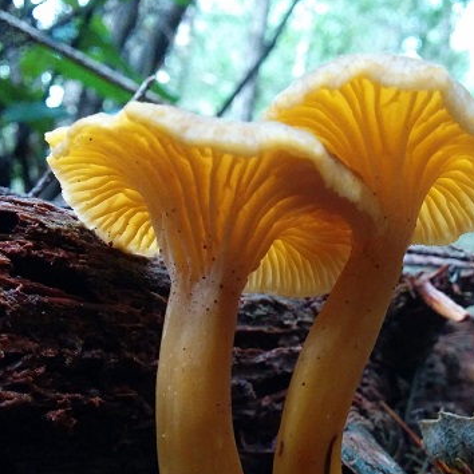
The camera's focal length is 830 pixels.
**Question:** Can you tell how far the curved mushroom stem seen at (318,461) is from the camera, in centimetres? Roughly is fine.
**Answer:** About 11 centimetres.

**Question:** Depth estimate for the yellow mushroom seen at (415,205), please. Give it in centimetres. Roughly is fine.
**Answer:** About 12 centimetres.

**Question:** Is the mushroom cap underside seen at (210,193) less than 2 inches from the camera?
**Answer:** No.

